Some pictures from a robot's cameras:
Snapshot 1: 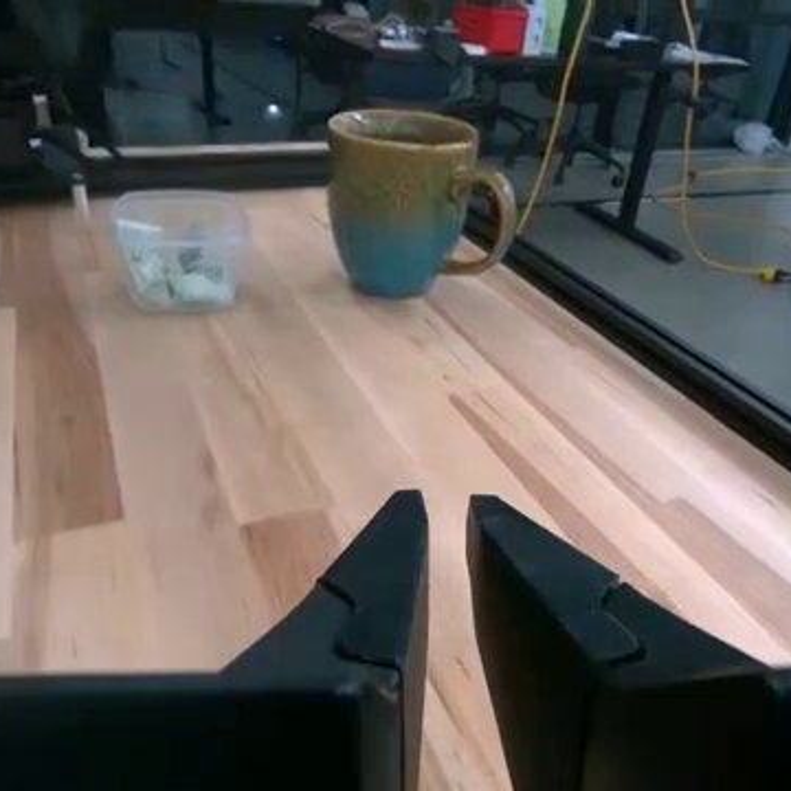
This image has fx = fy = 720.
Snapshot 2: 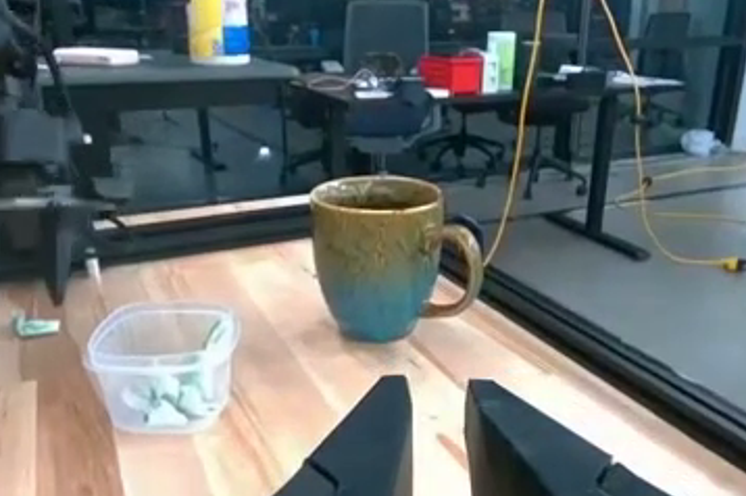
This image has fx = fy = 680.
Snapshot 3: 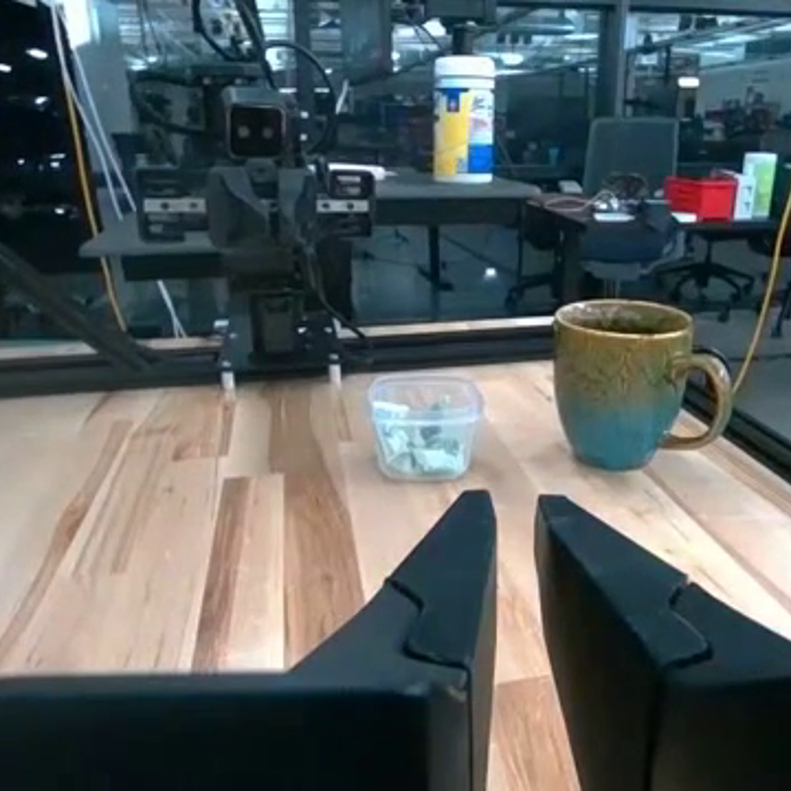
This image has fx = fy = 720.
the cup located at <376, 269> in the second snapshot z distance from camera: 492 mm
